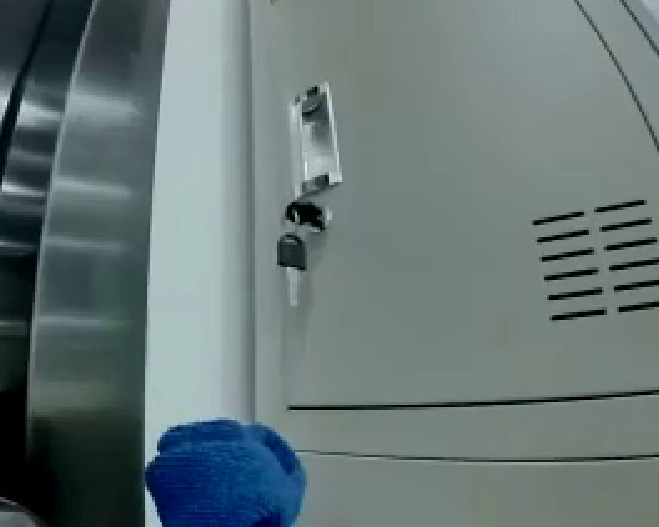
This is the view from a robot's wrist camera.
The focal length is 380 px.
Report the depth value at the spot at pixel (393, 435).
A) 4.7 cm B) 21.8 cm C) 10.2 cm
B)
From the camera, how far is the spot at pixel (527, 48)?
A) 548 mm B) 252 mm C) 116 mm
B)
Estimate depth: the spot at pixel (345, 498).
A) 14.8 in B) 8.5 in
B)
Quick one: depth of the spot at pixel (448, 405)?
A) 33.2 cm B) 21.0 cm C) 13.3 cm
B)
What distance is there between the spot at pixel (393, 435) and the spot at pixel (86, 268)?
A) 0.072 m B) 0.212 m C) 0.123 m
B)
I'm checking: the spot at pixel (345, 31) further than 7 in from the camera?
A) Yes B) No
A)
